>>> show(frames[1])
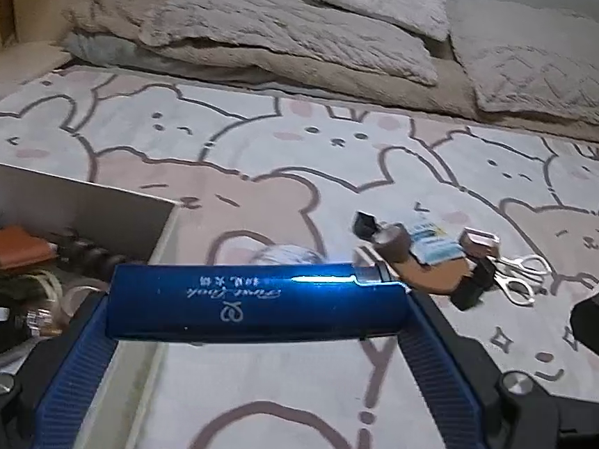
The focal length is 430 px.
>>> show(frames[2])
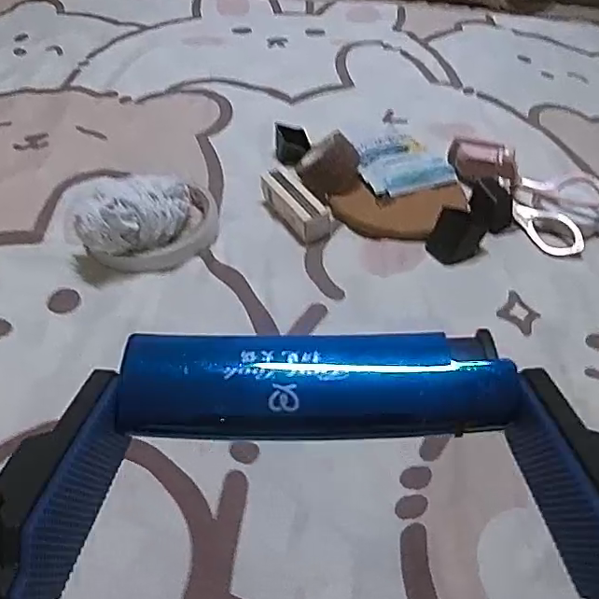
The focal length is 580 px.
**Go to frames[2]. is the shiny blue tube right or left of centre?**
Right.

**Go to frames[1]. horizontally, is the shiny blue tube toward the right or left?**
Left.

